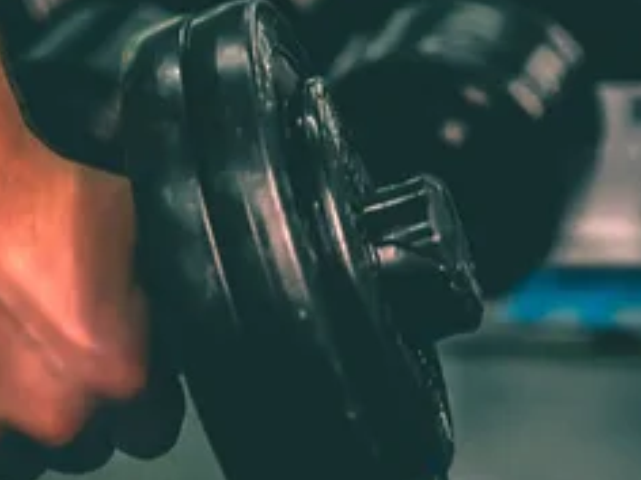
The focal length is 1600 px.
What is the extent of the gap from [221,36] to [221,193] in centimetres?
7

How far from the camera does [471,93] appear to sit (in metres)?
1.18

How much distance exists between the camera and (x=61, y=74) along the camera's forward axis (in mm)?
1199

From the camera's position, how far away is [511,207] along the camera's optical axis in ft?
4.03

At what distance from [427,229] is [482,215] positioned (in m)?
0.66

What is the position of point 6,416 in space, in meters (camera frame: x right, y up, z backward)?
(-0.10, -0.06, -0.50)

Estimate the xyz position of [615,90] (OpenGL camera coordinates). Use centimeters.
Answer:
(23, 12, -129)

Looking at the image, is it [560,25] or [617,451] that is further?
[617,451]

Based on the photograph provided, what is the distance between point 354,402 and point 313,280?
1.6 inches

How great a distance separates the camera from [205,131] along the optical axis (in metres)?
0.53

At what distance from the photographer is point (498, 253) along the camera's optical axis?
125 cm

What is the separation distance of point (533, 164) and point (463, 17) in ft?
0.40

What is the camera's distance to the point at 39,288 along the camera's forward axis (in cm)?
50

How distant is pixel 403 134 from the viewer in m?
1.19

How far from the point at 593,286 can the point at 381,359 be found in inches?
46.0

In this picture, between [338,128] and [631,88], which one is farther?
[631,88]

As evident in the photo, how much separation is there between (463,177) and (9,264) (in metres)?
0.74

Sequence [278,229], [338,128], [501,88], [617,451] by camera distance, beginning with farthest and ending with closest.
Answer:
[617,451], [501,88], [338,128], [278,229]

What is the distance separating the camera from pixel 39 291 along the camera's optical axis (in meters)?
0.50

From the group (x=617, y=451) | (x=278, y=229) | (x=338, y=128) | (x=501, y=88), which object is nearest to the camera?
(x=278, y=229)

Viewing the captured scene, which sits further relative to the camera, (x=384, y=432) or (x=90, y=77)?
(x=90, y=77)

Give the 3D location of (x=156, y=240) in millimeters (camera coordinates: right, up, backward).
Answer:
(-52, 0, -507)

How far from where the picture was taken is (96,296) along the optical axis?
51cm
